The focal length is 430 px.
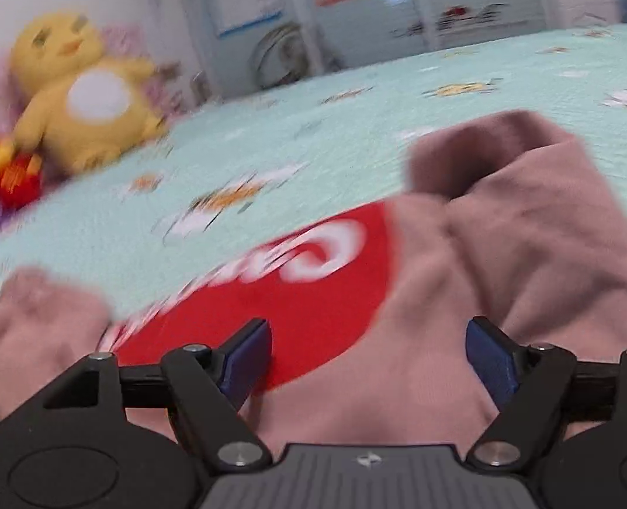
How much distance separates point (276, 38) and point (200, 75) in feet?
1.65

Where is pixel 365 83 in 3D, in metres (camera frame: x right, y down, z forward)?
(0.122, -0.422, 1.018)

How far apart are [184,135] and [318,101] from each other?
44.0 centimetres

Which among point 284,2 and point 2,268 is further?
point 284,2

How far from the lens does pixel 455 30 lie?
2021 millimetres

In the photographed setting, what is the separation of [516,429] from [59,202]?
106.4cm

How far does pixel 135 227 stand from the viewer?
516 mm

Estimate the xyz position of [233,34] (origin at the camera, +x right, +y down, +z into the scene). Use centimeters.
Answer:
(-51.5, -130.0, 235.7)

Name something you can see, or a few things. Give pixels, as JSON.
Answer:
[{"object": "sweatshirt", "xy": [487, 263]}]

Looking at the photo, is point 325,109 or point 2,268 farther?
point 325,109

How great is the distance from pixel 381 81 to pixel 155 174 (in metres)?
0.58

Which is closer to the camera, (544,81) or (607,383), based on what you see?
(607,383)

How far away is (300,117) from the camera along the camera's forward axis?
0.84 m

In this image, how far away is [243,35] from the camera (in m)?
2.35

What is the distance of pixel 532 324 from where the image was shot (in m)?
0.13

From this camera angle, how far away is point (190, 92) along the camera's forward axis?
2153 millimetres

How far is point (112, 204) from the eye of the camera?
679mm

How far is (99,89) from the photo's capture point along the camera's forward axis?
119.5cm
